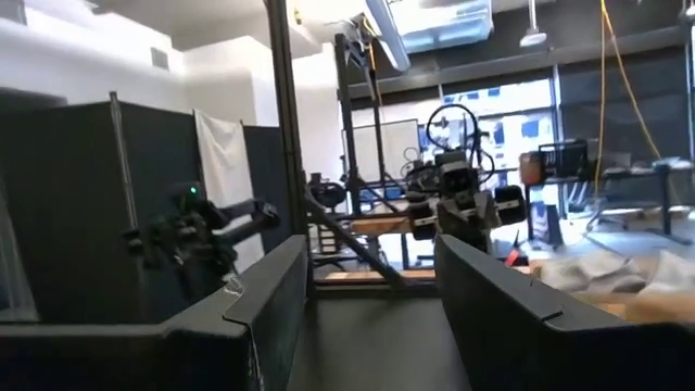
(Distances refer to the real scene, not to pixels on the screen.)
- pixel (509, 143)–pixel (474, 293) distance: 4.7 meters.
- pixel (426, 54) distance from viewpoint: 4.5 meters.
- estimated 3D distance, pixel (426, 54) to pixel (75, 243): 4.1 meters.
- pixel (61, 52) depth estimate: 3.1 meters.
